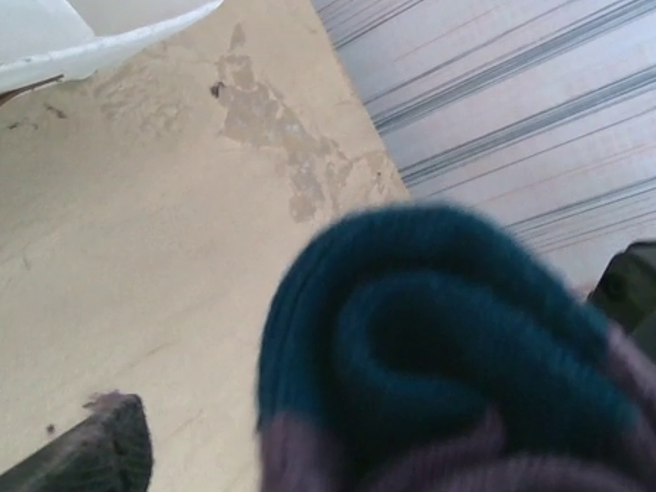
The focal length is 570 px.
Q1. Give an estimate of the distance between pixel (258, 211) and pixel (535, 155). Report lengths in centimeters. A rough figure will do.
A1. Just about 36 cm.

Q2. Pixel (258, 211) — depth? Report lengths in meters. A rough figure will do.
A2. Maybe 0.43 m.

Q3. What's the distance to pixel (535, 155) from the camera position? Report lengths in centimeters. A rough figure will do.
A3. 64 cm from the camera.

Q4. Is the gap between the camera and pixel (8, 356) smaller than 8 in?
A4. No

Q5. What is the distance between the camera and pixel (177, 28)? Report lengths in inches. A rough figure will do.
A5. 10 in from the camera.

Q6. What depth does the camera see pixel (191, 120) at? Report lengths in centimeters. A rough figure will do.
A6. Depth: 40 cm.

